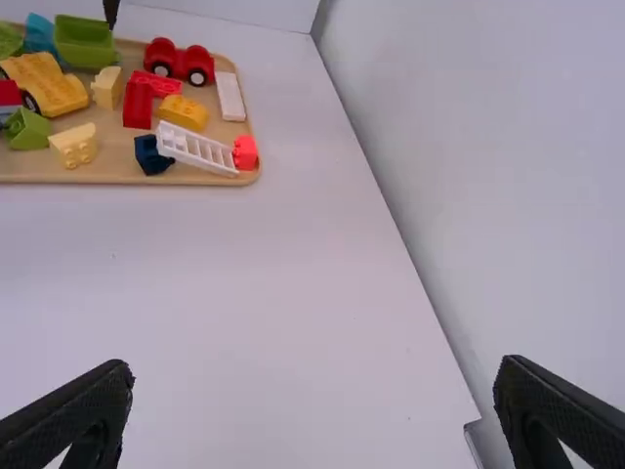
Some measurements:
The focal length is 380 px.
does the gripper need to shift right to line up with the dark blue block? no
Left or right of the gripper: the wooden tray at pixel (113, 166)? left
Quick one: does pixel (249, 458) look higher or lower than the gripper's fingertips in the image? lower
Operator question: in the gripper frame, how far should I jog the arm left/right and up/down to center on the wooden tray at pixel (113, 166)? left by 22.8 cm, down by 4.1 cm
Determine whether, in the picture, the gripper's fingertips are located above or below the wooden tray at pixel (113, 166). below
